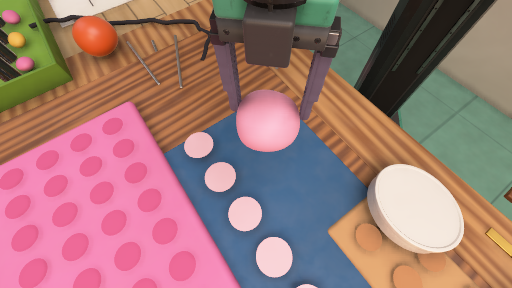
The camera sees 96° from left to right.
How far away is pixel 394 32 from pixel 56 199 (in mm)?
901

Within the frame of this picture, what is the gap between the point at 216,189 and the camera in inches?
17.14

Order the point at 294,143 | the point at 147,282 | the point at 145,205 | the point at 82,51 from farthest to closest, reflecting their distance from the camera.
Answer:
the point at 82,51, the point at 294,143, the point at 145,205, the point at 147,282

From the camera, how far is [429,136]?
4.395ft

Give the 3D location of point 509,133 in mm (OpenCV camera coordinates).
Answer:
(1462, -61, 1338)

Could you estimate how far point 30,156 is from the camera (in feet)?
1.565

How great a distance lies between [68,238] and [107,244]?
0.070m

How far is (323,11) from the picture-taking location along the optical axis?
0.480 ft

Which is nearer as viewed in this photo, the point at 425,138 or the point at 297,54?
the point at 297,54

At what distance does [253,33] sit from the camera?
0.474ft

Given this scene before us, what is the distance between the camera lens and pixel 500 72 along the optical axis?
1.310m

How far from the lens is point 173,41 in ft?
2.179

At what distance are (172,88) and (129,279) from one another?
0.409 meters

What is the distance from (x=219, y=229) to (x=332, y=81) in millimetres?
438

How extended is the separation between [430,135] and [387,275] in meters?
1.280

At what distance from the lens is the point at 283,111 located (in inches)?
9.99

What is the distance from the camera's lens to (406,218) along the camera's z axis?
0.381m

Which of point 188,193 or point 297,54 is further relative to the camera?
point 297,54

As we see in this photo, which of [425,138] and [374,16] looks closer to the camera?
[425,138]

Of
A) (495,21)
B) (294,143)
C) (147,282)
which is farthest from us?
(495,21)

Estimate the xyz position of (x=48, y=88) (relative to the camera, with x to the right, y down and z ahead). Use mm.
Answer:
(-521, -139, 583)

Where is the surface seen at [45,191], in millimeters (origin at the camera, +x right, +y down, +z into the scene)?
(-399, 90, 440)

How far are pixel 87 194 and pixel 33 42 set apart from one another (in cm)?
54.7
